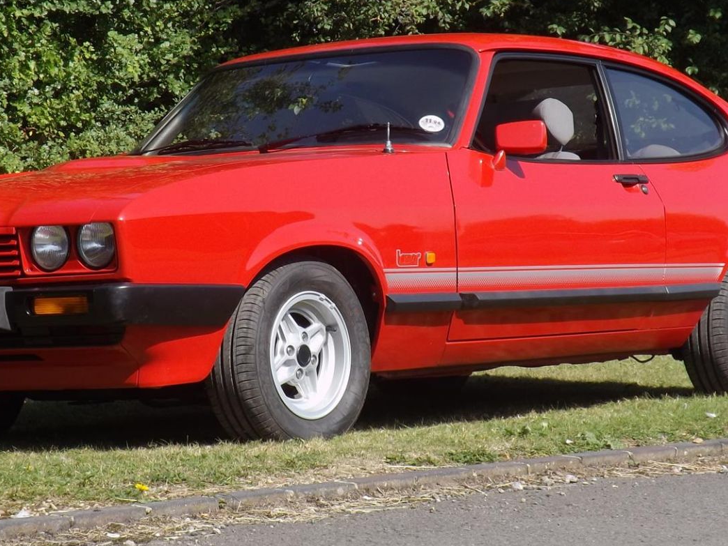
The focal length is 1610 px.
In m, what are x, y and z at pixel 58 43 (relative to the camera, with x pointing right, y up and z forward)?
(-2.62, 1.97, 13.66)

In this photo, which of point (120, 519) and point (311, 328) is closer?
point (120, 519)

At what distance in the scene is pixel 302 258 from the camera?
6.13m

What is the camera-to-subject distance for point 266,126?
695 centimetres

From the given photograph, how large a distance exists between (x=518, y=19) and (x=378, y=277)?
32.6ft

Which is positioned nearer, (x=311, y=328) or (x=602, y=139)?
(x=311, y=328)

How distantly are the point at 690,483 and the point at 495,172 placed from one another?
1.67 metres

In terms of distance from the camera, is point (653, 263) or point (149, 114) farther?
point (149, 114)

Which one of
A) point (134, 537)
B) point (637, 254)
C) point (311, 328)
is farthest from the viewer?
point (637, 254)

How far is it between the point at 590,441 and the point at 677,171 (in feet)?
6.47

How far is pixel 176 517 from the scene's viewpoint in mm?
4893

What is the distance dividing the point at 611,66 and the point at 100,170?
2.65 meters

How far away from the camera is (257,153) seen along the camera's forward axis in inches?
265

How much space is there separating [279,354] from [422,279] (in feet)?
2.45

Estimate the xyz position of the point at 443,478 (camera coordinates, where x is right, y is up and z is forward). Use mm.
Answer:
(272, -705, 5566)

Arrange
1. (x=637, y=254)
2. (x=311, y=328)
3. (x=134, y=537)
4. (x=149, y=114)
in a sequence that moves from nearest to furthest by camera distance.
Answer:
(x=134, y=537) < (x=311, y=328) < (x=637, y=254) < (x=149, y=114)

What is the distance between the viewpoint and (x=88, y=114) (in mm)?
13429

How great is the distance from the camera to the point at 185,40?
14.6m

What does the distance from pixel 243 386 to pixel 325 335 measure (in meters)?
0.50

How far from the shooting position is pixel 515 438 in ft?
21.0

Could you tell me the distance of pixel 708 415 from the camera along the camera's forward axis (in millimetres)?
7019

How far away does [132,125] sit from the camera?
45.4 feet

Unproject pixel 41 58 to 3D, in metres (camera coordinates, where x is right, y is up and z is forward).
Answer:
(-2.72, 1.81, 13.41)
